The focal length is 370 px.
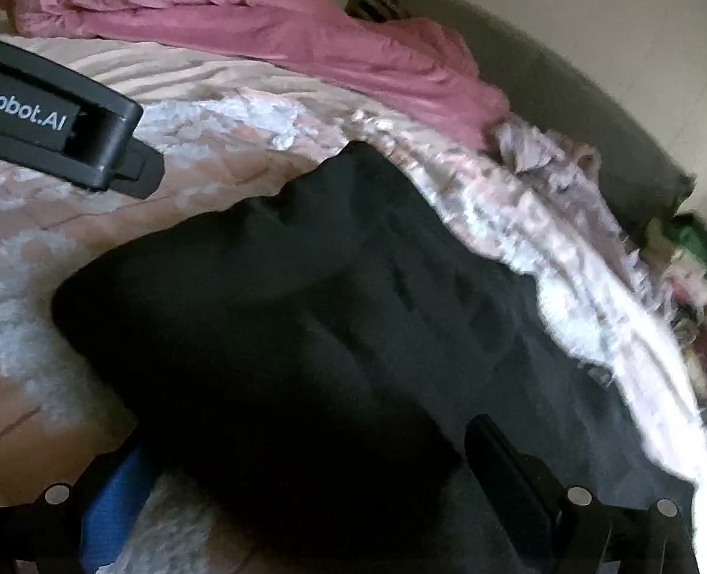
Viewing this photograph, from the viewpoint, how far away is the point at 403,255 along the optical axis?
18.6cm

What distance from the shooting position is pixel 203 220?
0.441 ft

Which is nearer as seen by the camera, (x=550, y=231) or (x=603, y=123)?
(x=550, y=231)

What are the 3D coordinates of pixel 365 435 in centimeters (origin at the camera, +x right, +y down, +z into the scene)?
(0.4, 4.0, 9.4)

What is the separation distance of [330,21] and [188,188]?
0.775m

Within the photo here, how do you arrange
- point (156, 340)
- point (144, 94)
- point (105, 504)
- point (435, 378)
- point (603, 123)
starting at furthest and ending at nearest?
point (603, 123)
point (144, 94)
point (435, 378)
point (156, 340)
point (105, 504)

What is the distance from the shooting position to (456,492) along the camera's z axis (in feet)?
0.313

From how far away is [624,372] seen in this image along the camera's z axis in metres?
0.316

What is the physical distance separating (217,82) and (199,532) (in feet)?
1.491

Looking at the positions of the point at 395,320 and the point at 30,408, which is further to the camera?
the point at 395,320

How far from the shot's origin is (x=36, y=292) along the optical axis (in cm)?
9.6

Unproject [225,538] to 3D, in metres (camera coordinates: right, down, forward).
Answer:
(-0.034, 0.069, 0.079)

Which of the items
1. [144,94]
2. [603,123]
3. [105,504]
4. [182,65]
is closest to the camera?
[105,504]

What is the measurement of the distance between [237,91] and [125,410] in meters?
0.328

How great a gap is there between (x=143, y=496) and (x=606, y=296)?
0.675 metres

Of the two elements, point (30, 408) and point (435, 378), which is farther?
point (435, 378)

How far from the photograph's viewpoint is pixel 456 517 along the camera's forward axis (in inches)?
3.56

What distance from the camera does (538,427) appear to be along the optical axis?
0.147 meters

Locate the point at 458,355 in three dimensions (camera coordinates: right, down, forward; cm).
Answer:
(4.5, 2.9, 15.1)

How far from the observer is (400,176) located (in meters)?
0.220

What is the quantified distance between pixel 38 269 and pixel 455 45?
176.0 cm

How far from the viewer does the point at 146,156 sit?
99mm

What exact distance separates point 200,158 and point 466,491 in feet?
0.733
